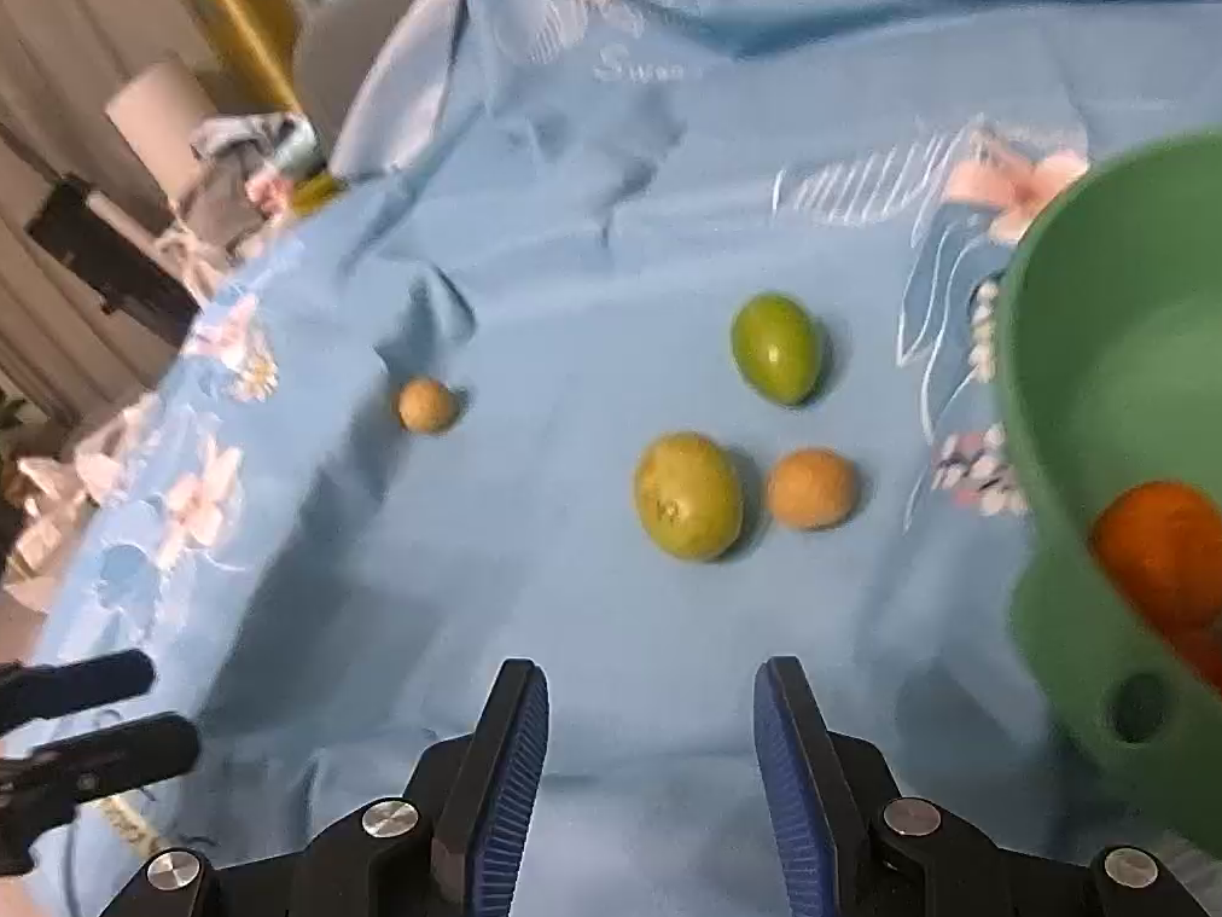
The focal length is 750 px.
> Compute the depth of the bowl in camera coordinates. Use a full sentence.
The z-distance from the camera to the bowl is 0.181 meters.
> Compute the depth of the lone tan fruit @ 429,405 in camera coordinates. Use a full sentence.
The z-distance from the camera to the lone tan fruit @ 429,405 is 0.335 meters.
> Compute the depth of the green oval fruit @ 777,348 in camera coordinates. Use a full sentence.
The z-distance from the camera to the green oval fruit @ 777,348 is 0.257 meters.
> Compute the depth of the yellow-green fruit @ 688,495 in camera coordinates. Use a full sentence.
The z-distance from the camera to the yellow-green fruit @ 688,495 is 0.226 meters.
> Please work out how wide the green oval fruit @ 777,348 is. Use a full sentence.
The green oval fruit @ 777,348 has a width of 0.042 meters.
> Quick check: how far is the bowl @ 1205,239 from the lone tan fruit @ 429,405? Use a full sentence.
In the real scene, the bowl and the lone tan fruit @ 429,405 are separated by 0.324 meters, point to point.
